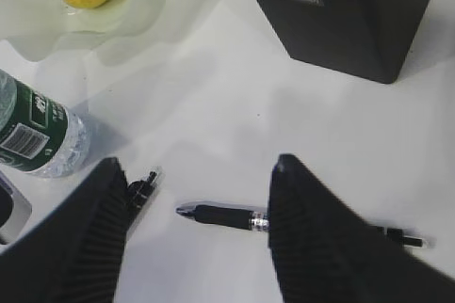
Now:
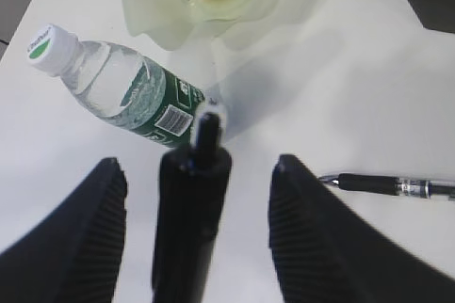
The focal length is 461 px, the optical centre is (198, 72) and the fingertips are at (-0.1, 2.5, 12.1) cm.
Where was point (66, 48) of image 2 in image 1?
out of view
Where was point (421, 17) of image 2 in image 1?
[287, 47]
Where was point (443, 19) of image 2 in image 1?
[306, 50]
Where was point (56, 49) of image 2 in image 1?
out of view
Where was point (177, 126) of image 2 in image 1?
[28, 148]
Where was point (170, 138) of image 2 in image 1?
[20, 161]
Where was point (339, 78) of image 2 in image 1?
[208, 103]
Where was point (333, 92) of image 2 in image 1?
[200, 117]
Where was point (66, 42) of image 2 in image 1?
out of view
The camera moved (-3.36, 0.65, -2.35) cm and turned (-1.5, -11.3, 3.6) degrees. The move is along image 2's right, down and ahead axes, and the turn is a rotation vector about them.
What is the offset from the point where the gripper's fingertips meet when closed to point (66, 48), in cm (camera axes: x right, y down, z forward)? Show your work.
In image 1: out of view, so can't triangulate
Depth by eye ~ 31.2 cm
Right of the camera = (x - centre x) * depth / focal length = (66 - 198) * 31.2 / 461 = -8.9 cm
Down from the camera = (y - centre y) * depth / focal length = (48 - 72) * 31.2 / 461 = -1.6 cm
Offset = (right, down, depth) - fingertips = (-8.9, -1.6, 31.2) - (-0.1, 2.5, 12.1) = (-8.8, -4.1, 19.1) cm
Between the fingers? no
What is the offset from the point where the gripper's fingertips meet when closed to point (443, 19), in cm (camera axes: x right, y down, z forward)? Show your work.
In image 1: (306, 50)
Lens distortion: small, but there's too little parallax to triangulate reliably
Depth by eye ~ 30.4 cm
Right of the camera ~ 16.0 cm
Down from the camera ~ -3.5 cm
Offset = (right, down, depth) - fingertips = (16.0, -3.5, 30.4) - (-0.1, 2.5, 12.1) = (16.1, -6.0, 18.3) cm
Between the fingers? no
